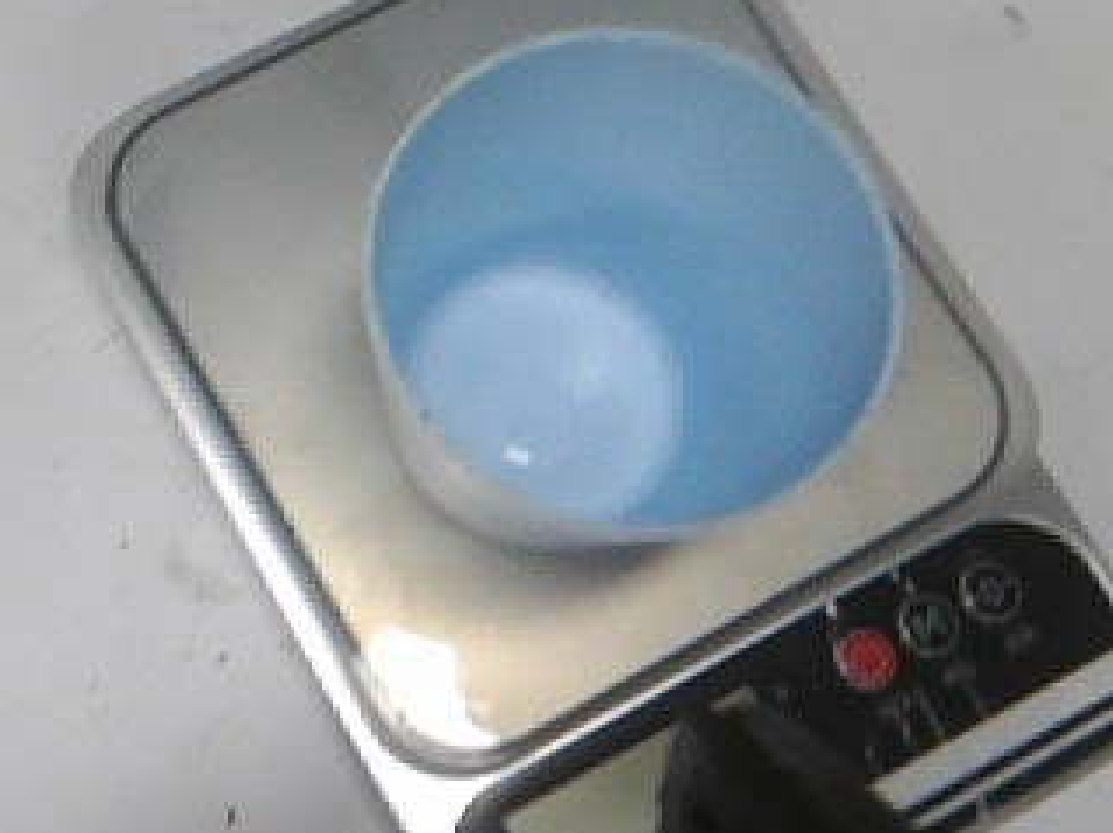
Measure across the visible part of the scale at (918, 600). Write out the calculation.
Actual size: about 14.5 cm
Opposite edges: (284, 615), (947, 259)
Apparent size = sqrt((947 - 284)^2 + (615 - 259)^2) = 753 px
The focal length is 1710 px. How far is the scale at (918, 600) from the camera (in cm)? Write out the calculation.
Depth = focal length * actual size / apparent size = 1710 * 14.5 / 753 = 32.9 cm
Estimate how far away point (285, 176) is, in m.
0.326
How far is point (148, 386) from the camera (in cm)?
35.6
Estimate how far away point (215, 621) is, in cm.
34.5
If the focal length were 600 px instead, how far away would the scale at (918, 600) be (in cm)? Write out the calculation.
Depth = focal length * actual size / apparent size = 600 * 14.5 / 753 = 11.6 cm
